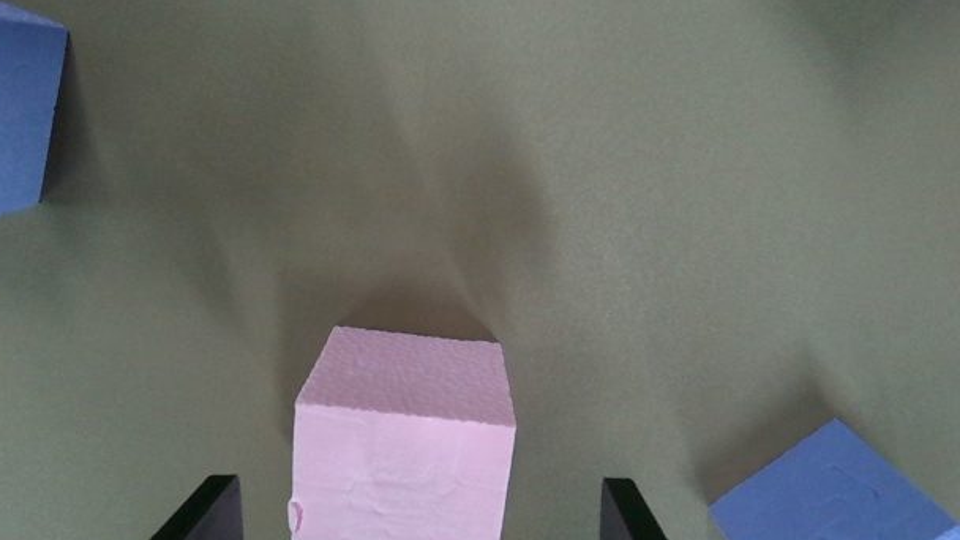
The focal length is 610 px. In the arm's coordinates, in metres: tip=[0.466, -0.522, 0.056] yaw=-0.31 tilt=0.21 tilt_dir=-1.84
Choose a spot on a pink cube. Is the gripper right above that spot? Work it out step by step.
Pink cube: pixel (403, 472)
Where the gripper would land: (421, 510)
Gap right in the picture: about -0.004 m
Gap up in the picture: about 0.011 m
Picture right, in the arm's axes = (cos(yaw), sin(yaw)) = (cos(-0.31), sin(-0.31)) = (0.952, -0.305)
Picture up, in the arm's axes = (-sin(yaw), cos(yaw)) = (0.305, 0.952)
Move = gap right * picture right + gap up * picture up = -0.004 * (0.952, -0.305) + 0.011 * (0.305, 0.952) = (0.000, 0.012) m
New position = tip + move = (0.466, -0.522) + (0.000, 0.012) = (0.466, -0.510) m
Length of the move = sqrt(0.000^2 + 0.012^2) = 0.012 m
Lined up (within 0.02 m)? 0.012 < 0.02, so yes
